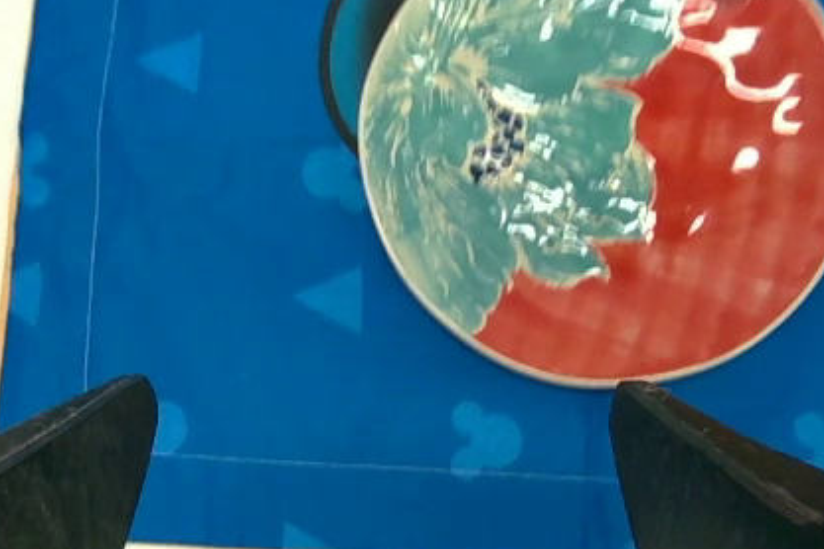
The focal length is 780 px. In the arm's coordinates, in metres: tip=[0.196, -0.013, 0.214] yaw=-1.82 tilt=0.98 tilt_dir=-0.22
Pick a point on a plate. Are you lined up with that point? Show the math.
Plate: at (607, 147)
Going straight down, the gripper lands at: (422, 385)
Gap right in the image ~ 0.085 m
Gap up in the image ~ 0.109 m
Image right, in the arm's axes = (cos(yaw), sin(yaw)) = (cos(-1.82), sin(-1.82)) = (-0.247, -0.969)
Image up, in the arm's axes = (-sin(yaw), cos(yaw)) = (0.969, -0.247)
Move = gap right * image right + gap up * image up = 0.085 * (-0.247, -0.969) + 0.109 * (0.969, -0.247) = (0.085, -0.109) m
Goal = tip + move = (0.196, -0.013) + (0.085, -0.109) = (0.281, -0.122) m
Length of the move = sqrt(0.085**2 + (-0.109)**2) = 0.138 m
Lined up (within 0.02 m)? 0.138 >= 0.02, so no
